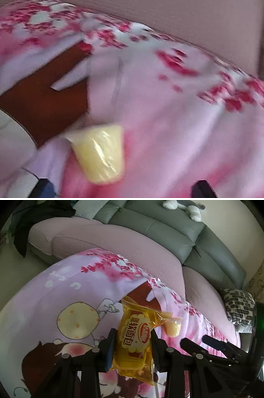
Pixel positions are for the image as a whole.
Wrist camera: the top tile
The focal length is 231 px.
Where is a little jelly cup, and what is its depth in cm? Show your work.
Location: (100, 156)
Opposite edges: (76, 160), (124, 150)
Size in the image = √((124 − 76)² + (160 − 150)²) = 49 px
Actual size ≈ 3.3 cm
Distance = focal length × actual size ÷ size in the image = 231 × 3.3 ÷ 49 = 15.6 cm
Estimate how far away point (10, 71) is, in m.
0.218
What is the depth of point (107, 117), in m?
0.185
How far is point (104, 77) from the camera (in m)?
0.208
